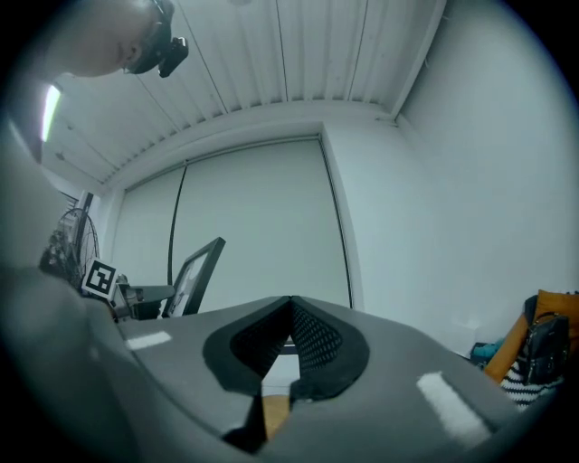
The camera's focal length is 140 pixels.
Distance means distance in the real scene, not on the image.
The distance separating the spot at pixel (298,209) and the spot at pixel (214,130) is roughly 1.4 m.
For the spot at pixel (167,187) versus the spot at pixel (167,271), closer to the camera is the spot at pixel (167,271).
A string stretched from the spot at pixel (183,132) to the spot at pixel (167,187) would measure 0.8 m.
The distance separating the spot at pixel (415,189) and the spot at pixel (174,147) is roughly 2.8 m.
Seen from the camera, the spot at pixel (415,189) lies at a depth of 1.0 m.
